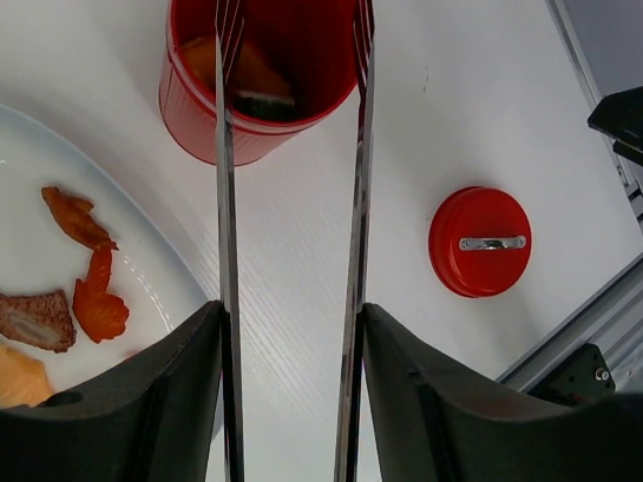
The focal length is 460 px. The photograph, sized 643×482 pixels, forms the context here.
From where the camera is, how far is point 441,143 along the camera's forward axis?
44.9 cm

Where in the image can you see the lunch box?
(199,97)

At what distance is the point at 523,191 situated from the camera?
1.595ft

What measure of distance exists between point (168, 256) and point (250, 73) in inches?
5.94

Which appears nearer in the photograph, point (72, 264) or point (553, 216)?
point (72, 264)

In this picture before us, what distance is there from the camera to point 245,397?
0.386 m

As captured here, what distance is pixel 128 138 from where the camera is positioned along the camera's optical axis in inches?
13.76

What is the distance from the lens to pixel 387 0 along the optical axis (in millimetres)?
427

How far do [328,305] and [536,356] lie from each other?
0.248m

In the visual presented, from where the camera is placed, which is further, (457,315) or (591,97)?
(591,97)

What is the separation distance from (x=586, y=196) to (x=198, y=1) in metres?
0.452

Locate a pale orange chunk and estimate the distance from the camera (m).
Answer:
(14, 376), 0.309 m

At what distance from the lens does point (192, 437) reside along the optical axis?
3.90 inches

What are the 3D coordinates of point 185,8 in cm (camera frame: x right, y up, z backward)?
(-7.4, 12.6, -24.8)

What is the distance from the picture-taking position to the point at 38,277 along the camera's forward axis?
12.69 inches

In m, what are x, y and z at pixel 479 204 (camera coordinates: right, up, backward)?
(0.148, 0.034, -0.439)

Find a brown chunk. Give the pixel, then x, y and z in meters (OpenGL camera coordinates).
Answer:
[17,317], at (-0.216, -0.054, -0.313)

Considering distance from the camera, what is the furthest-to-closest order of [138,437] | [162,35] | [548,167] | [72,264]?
[548,167], [162,35], [72,264], [138,437]

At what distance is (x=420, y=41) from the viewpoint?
1.443ft

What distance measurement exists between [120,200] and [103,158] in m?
0.039
